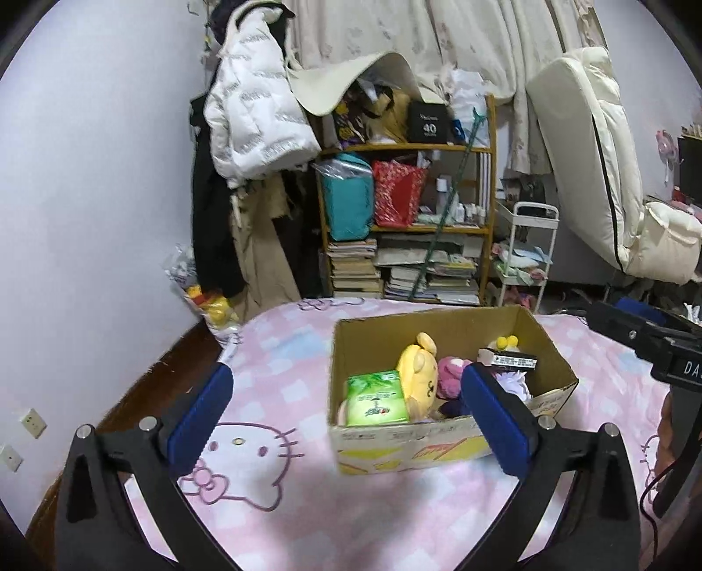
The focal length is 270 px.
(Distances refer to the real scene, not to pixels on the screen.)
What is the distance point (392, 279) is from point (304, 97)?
785mm

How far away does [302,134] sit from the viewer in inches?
26.55

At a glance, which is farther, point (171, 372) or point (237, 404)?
point (171, 372)

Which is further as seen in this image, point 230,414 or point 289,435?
point 230,414

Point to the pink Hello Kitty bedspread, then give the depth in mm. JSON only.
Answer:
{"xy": [246, 447], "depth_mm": 276}

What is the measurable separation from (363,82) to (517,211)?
0.704 metres

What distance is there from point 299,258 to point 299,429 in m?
0.914

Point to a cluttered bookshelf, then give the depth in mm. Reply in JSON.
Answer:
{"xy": [407, 229], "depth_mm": 1015}

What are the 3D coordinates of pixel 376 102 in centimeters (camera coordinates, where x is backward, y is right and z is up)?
(-80.9, 10.4, 66.2)

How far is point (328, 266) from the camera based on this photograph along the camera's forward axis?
1136 millimetres

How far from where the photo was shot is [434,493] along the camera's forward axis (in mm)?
208

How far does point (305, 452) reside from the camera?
0.266 metres

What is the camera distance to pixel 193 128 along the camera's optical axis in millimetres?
797

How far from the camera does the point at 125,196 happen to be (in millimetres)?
699

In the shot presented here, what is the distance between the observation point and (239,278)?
3.326 ft

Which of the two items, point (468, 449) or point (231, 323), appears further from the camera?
point (231, 323)

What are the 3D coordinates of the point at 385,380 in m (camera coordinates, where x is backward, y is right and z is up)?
(-0.245, 0.036, -0.089)

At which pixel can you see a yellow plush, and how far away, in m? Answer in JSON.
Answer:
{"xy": [418, 371], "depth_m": 0.270}

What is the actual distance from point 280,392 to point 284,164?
0.658m

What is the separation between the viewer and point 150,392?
84.0 cm

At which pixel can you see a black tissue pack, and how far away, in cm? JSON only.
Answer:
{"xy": [511, 362], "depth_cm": 25.4}

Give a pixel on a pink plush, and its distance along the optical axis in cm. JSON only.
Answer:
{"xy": [452, 374], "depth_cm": 29.1}

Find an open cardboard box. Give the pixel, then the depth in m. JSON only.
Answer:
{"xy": [447, 450], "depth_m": 0.210}
